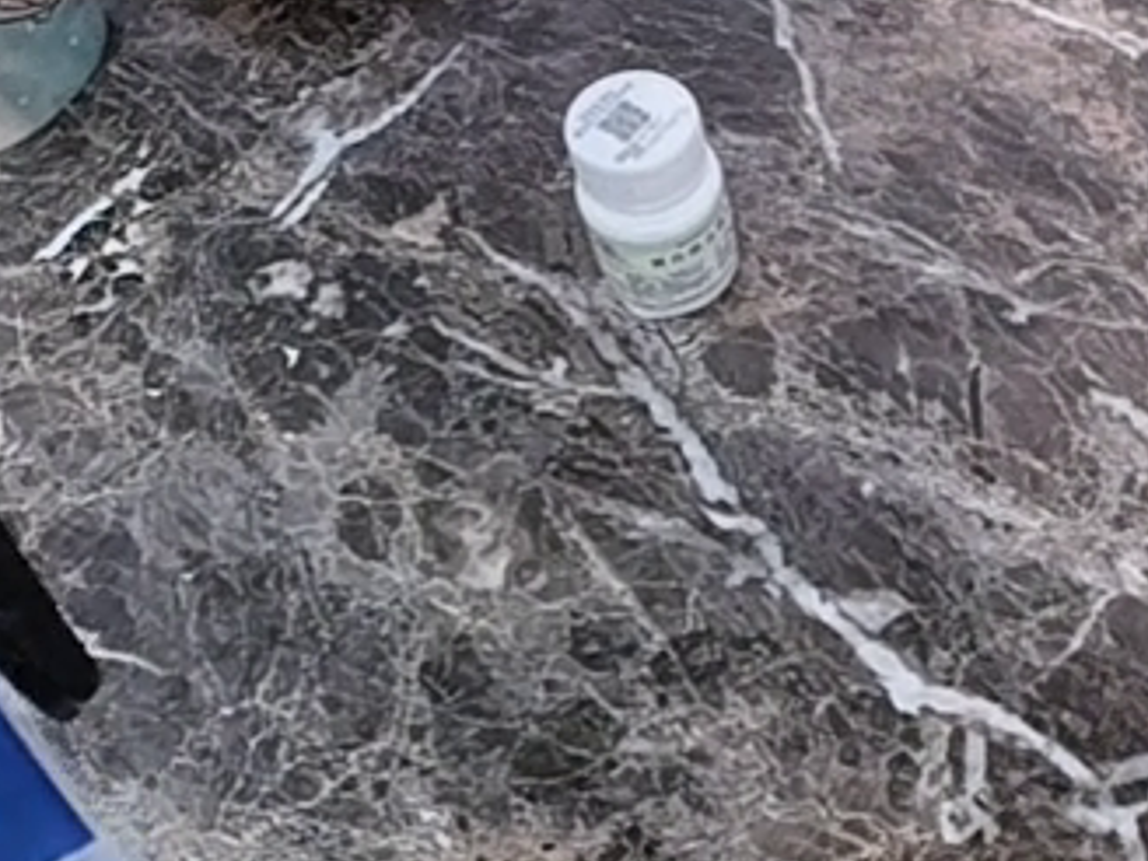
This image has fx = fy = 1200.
From the camera, how far is the white-capped bottle at pixel (649, 176)? (in inches) Answer in JSON.
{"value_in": 8.3}
Would you mind estimating how wide the white-capped bottle at pixel (649, 176) is? (in inches) Answer in JSON.
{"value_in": 1.1}
